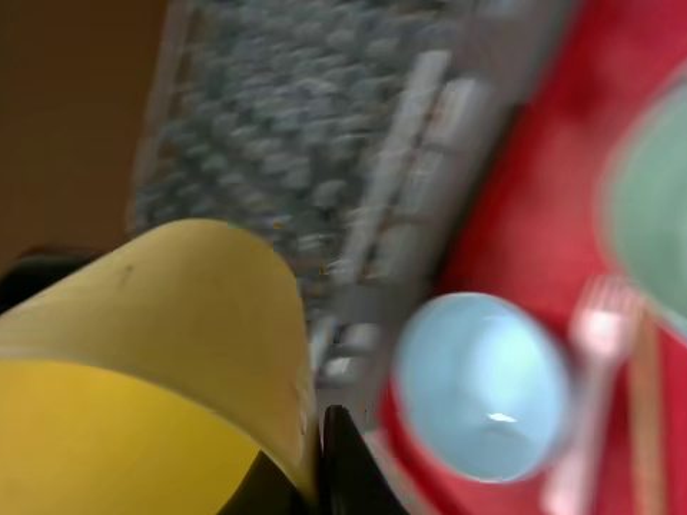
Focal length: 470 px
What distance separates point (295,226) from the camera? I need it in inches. approx. 20.0 inches
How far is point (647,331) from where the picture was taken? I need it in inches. approx. 10.7 inches
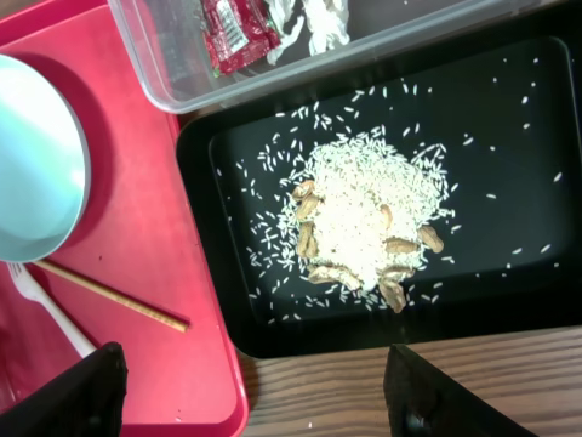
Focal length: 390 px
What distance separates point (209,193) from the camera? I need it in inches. approx. 12.0 inches
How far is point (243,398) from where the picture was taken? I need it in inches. approx. 13.4 inches
